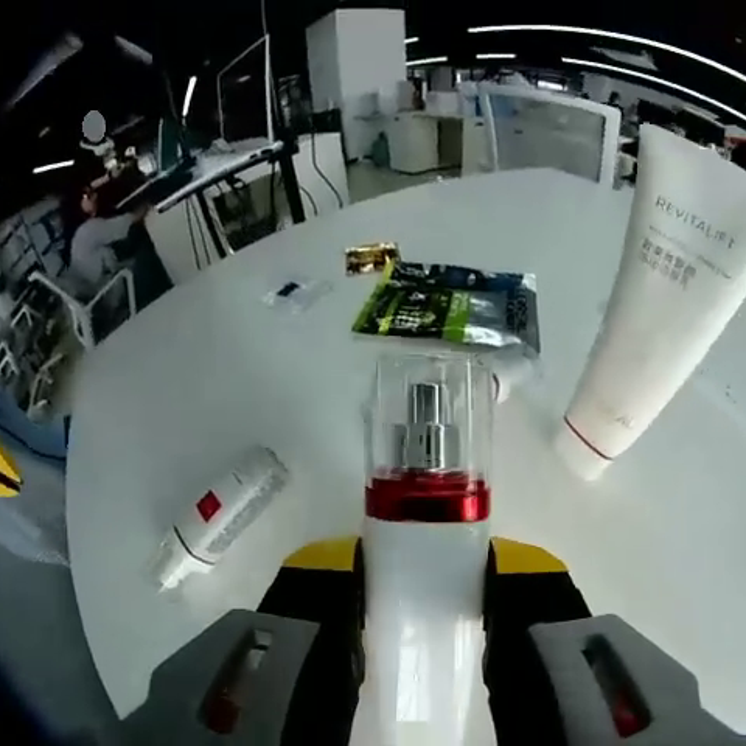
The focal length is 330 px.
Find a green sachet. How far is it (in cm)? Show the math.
Pixel: (448, 303)
Edge pixels: (370, 295), (536, 317)
Size in pixels = sqrt((536 - 370)^2 + (317 - 295)^2) = 167 px
Real size ≈ 15.7 cm
Distance from the camera = focal length * real size / size in pixels = 330 * 15.7 / 167 = 31.0 cm
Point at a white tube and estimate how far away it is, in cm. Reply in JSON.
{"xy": [653, 296], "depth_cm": 9.6}
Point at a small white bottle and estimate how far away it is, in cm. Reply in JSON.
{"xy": [223, 513], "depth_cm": 14.9}
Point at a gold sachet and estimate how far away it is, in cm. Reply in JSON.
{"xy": [370, 257], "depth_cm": 35.8}
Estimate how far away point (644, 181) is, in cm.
7.8
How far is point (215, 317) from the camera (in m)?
0.310
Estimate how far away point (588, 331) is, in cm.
27.0
